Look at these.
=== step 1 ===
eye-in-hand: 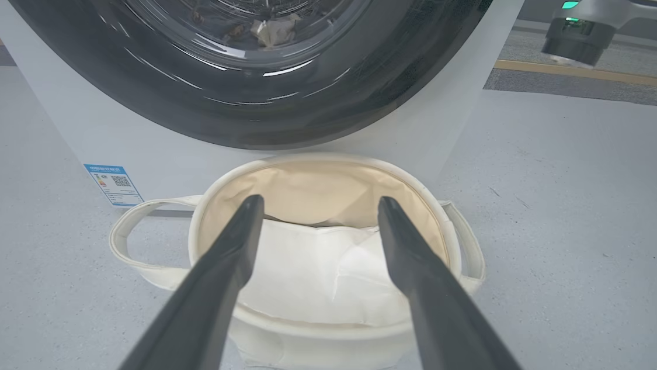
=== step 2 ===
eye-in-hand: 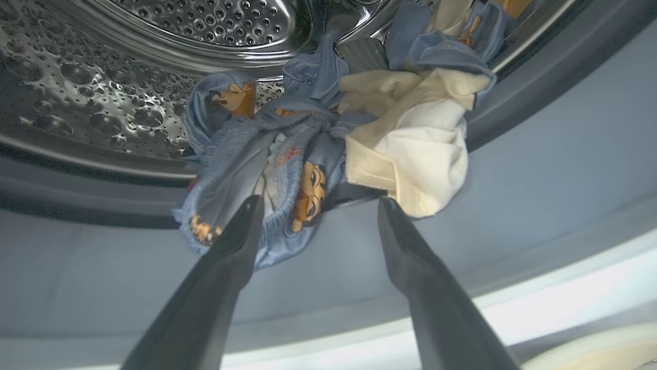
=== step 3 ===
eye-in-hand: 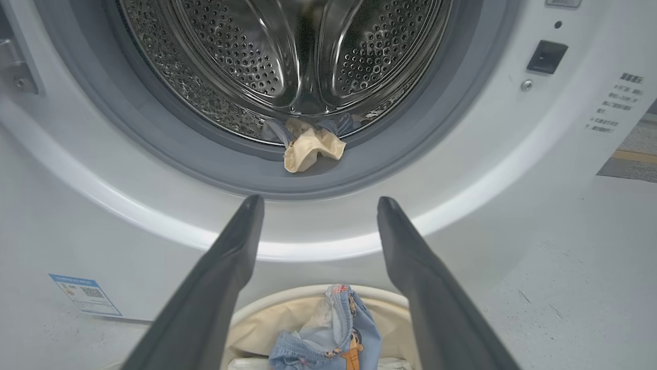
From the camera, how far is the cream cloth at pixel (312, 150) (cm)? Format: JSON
{"result_cm": 28.7}
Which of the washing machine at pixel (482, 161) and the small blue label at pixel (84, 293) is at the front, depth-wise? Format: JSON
{"result": "washing machine"}
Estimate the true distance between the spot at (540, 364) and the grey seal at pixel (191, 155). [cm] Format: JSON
{"result_cm": 67.4}
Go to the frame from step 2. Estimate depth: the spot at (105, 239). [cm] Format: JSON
{"result_cm": 14.2}
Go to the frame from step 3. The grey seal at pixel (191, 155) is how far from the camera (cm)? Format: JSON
{"result_cm": 27.8}
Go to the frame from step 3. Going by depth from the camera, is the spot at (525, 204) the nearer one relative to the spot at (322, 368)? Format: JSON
{"result": true}
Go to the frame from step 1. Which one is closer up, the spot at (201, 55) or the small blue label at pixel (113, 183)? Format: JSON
{"result": "spot at (201, 55)"}
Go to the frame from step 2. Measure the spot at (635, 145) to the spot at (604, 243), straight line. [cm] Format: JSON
{"result_cm": 3.7}
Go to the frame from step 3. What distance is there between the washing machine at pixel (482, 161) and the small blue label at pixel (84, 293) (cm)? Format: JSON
{"result_cm": 55.5}
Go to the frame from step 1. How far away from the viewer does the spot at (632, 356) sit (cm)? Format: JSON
{"result_cm": 47.1}
